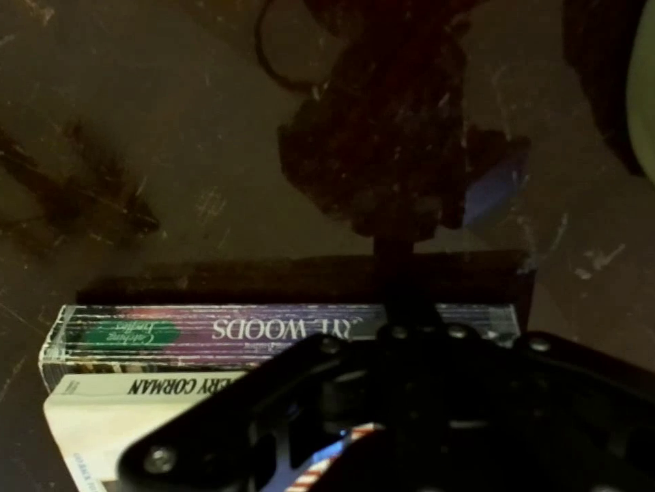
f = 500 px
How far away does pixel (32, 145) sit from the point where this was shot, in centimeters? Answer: 16.3 centimeters
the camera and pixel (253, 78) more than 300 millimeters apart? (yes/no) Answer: No
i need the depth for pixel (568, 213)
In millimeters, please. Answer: 165 millimeters
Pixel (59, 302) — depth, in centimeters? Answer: 19.5 centimeters
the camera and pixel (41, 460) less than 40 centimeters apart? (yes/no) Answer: Yes
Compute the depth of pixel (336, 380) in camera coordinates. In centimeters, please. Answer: 11.7 centimeters
